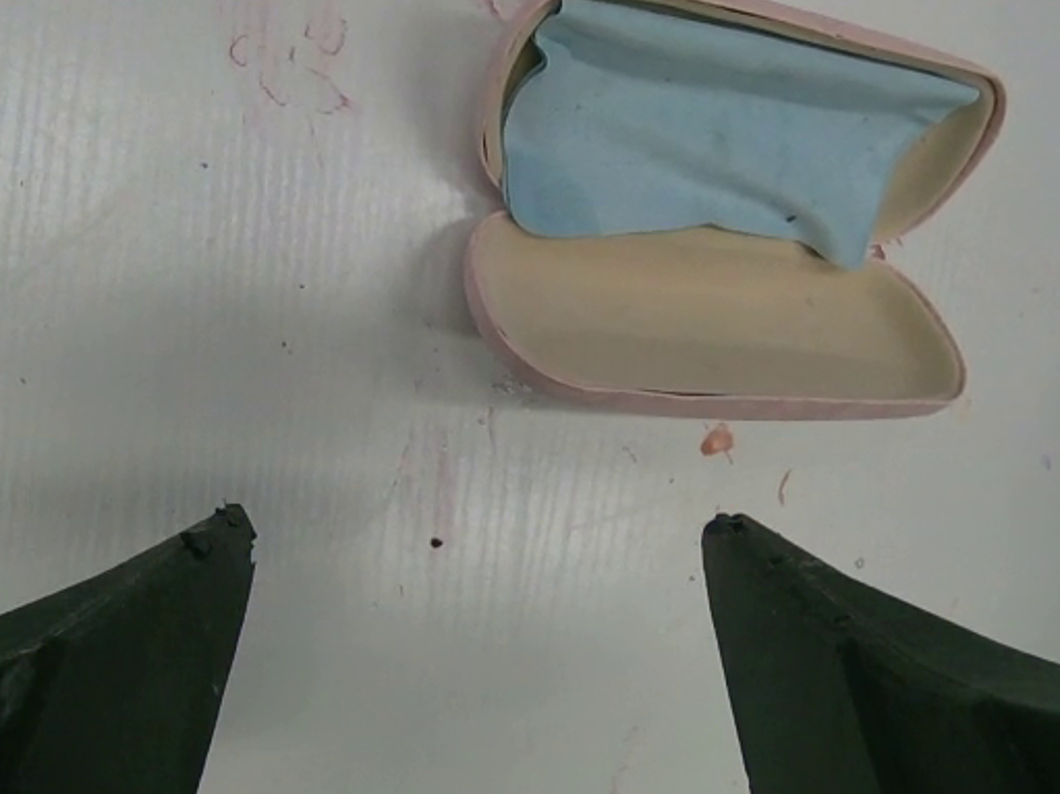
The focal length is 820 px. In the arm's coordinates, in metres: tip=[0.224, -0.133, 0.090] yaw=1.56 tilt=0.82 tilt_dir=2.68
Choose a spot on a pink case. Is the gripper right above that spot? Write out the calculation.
Pink case: pixel (716, 328)
Going straight down, the gripper lands at: (371, 459)
Gap right in the picture ≈ 0.105 m
Gap up in the picture ≈ 0.034 m
Picture right, in the arm's axes = (cos(yaw), sin(yaw)) = (cos(1.56), sin(1.56)) = (0.011, 1.000)
Picture up, in the arm's axes = (-sin(yaw), cos(yaw)) = (-1.000, 0.011)
Move = gap right · picture right + gap up · picture up = 0.105 · (0.011, 1.000) + 0.034 · (-1.000, 0.011) = (-0.033, 0.105) m
New position = tip + move = (0.224, -0.133) + (-0.033, 0.105) = (0.191, -0.028) m
Distance to move = √((-0.033)² + 0.105²) = 0.110 m
Lined up (within 0.02 m)? 0.110 ≥ 0.02, so no
